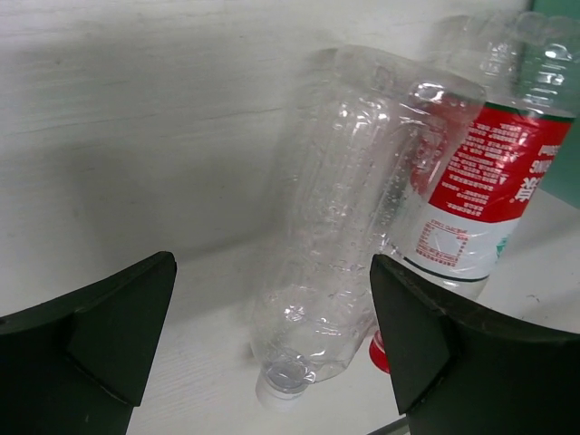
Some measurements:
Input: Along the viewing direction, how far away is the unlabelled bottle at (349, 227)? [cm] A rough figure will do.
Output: 22 cm
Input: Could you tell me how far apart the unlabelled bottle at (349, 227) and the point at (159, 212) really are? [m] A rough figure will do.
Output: 0.11 m
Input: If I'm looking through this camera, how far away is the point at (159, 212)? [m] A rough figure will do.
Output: 0.17 m
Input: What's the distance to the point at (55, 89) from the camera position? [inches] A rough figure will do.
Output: 5 in
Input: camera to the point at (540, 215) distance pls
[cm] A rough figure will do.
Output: 30 cm
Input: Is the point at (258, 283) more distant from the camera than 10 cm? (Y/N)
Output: Y
